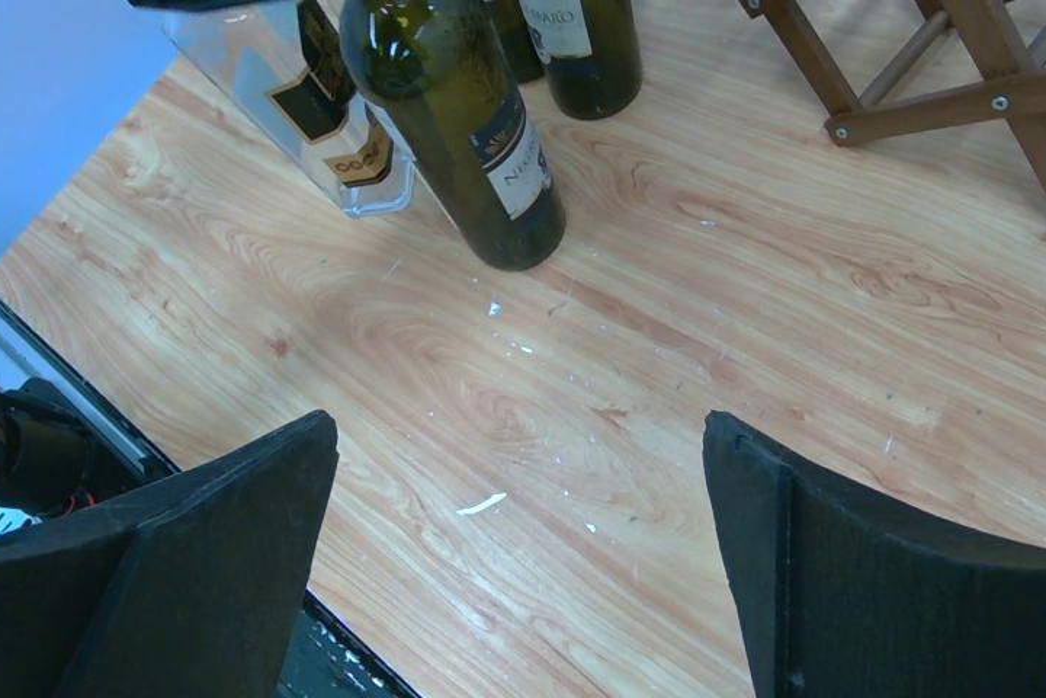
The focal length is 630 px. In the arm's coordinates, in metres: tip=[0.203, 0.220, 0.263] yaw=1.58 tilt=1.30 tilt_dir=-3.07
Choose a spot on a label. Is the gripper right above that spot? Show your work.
Label: pixel (504, 138)
Where the gripper would land: (632, 545)
Offset right in the image: about -0.041 m
Offset up in the image: about 0.194 m
Image right, in the arm's axes = (cos(yaw), sin(yaw)) = (cos(1.58), sin(1.58)) = (-0.009, 1.000)
Image up, in the arm's axes = (-sin(yaw), cos(yaw)) = (-1.000, -0.009)
Move = offset right * image right + offset up * image up = -0.041 * (-0.009, 1.000) + 0.194 * (-1.000, -0.009) = (-0.194, -0.043) m
Target = tip + move = (0.203, 0.220) + (-0.194, -0.043) = (0.009, 0.177) m
Length of the move = sqrt((-0.194)^2 + (-0.043)^2) = 0.199 m
Lined up (within 0.02 m)? 0.199 >= 0.02, so no
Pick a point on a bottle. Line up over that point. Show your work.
Bottle: pixel (423, 54)
Where the gripper would land: (632, 545)
Offset right in the image: about -0.061 m
Offset up in the image: about 0.193 m
Image right, in the arm's axes = (cos(yaw), sin(yaw)) = (cos(1.58), sin(1.58)) = (-0.009, 1.000)
Image up, in the arm's axes = (-sin(yaw), cos(yaw)) = (-1.000, -0.009)
Move = offset right * image right + offset up * image up = -0.061 * (-0.009, 1.000) + 0.193 * (-1.000, -0.009) = (-0.192, -0.063) m
Target = tip + move = (0.203, 0.220) + (-0.192, -0.063) = (0.011, 0.157) m
Length of the move = sqrt((-0.192)^2 + (-0.063)^2) = 0.202 m
Lined up to begin with (within 0.02 m)? 0.202 >= 0.02, so no
